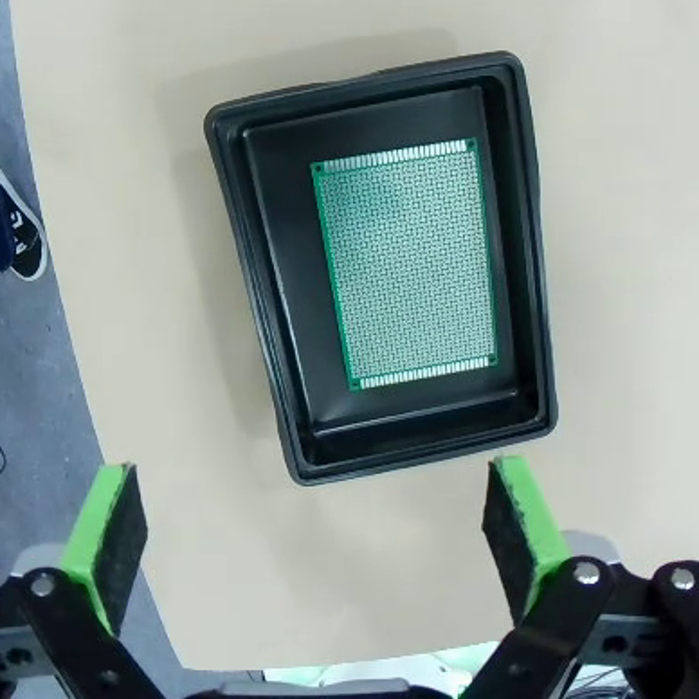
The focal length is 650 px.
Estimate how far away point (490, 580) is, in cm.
38.2
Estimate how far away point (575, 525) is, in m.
0.37
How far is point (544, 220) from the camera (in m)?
0.31
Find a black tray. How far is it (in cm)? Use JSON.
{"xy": [339, 433], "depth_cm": 33.5}
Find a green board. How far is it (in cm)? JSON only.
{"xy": [404, 211], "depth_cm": 30.4}
